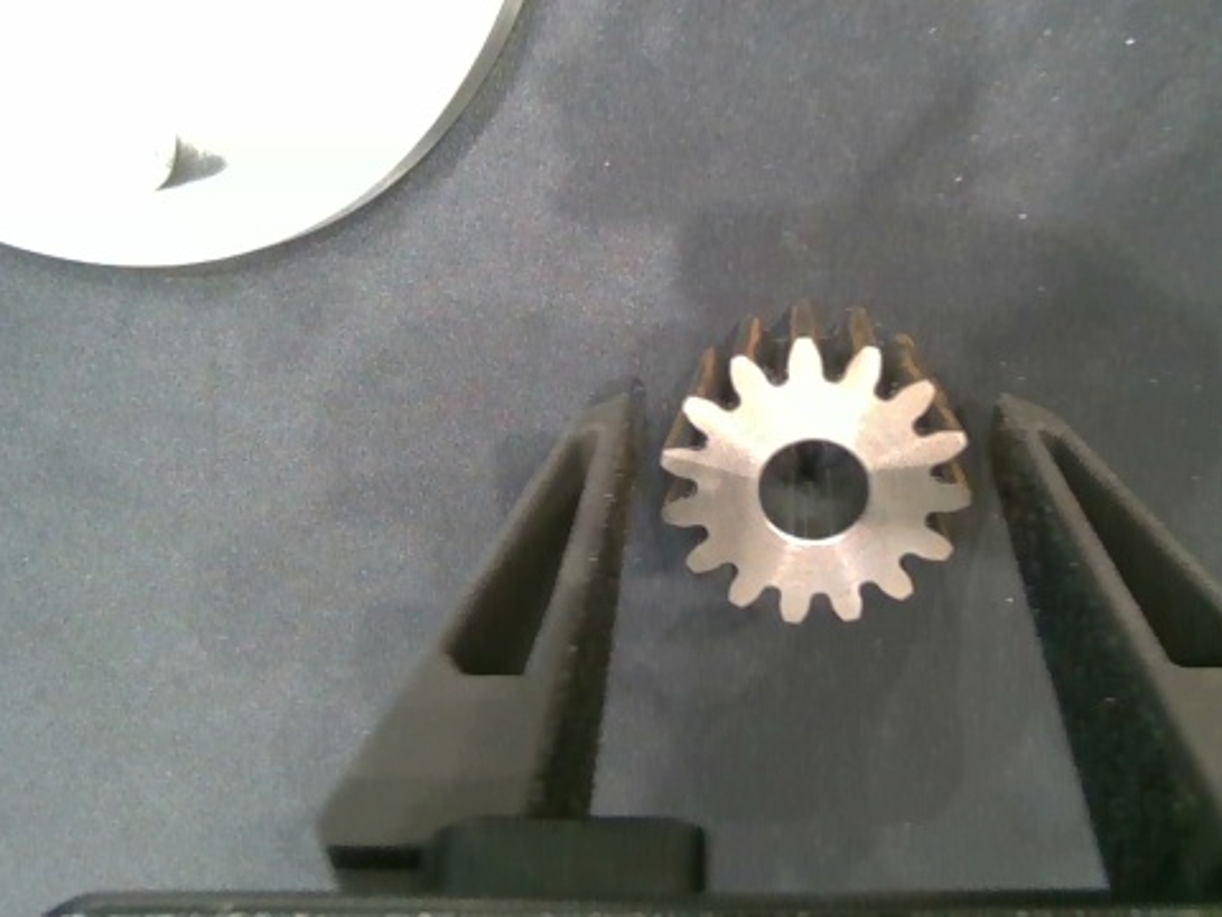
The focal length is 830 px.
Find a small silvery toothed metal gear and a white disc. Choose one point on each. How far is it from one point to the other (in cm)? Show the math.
Small silvery toothed metal gear: at (861, 485), depth ~ 12.4 cm
White disc: at (148, 136), depth ~ 11.7 cm
Difference in the image plane ~ 11.4 cm
Depth difference = 12.4 - 11.7 = 0.7 cm
Straight-line distance = sqrt(difference in the image plane**2 + depth difference**2) = sqrt(11.4**2 + 0.7**2) = 11.4 cm
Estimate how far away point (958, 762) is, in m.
0.159
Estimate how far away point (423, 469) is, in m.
0.144
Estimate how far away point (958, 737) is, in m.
0.156
